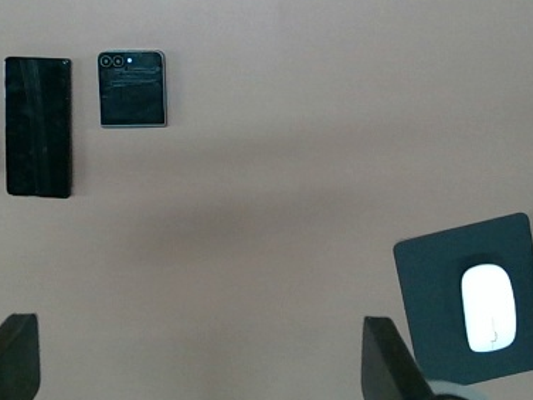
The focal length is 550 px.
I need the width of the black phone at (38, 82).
7.1 cm
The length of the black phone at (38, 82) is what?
15.2 cm
